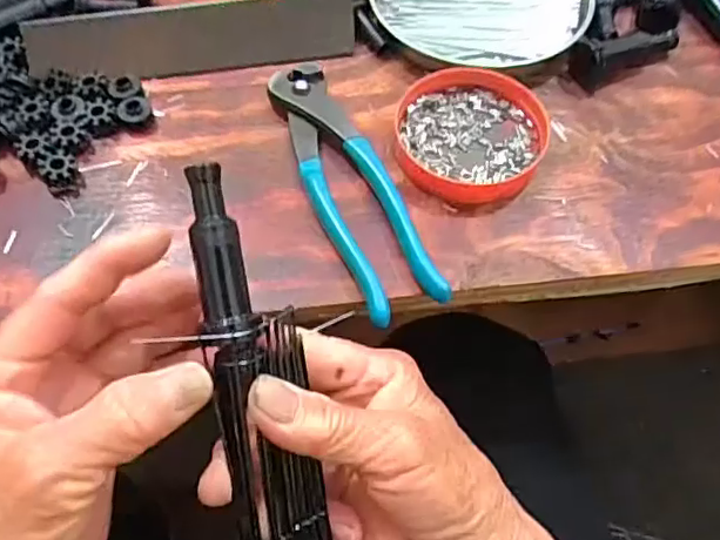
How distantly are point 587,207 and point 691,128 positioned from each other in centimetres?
8.8

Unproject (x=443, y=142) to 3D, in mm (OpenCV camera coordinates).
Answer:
(45, -70, 373)

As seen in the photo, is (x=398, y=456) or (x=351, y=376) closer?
(x=398, y=456)

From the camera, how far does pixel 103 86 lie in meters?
0.382

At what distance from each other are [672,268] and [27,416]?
29.8 centimetres

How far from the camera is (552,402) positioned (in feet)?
3.843

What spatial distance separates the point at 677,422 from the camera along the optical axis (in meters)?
1.092

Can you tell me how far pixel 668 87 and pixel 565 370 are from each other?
2.740 feet

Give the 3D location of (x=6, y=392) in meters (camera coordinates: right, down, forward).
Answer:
(-0.118, 0.041, 0.222)

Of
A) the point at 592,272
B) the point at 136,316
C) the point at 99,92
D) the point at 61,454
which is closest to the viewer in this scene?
the point at 61,454

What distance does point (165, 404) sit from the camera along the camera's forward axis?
8.86 inches

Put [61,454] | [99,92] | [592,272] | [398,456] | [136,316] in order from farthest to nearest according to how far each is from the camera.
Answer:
[99,92] > [592,272] > [136,316] > [398,456] > [61,454]

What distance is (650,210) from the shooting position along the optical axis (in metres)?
0.361

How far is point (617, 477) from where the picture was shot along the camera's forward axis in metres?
1.097

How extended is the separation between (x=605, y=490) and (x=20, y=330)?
1.062m

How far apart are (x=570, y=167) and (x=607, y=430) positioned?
0.866m

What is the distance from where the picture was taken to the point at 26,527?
0.658 ft

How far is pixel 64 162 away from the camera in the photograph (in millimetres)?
355

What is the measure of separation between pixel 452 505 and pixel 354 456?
0.041 metres

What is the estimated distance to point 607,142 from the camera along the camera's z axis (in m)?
0.385

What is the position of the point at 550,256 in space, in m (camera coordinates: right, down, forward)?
(0.095, -0.007, 0.342)

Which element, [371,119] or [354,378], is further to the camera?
[371,119]

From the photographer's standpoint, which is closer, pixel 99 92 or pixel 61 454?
pixel 61 454
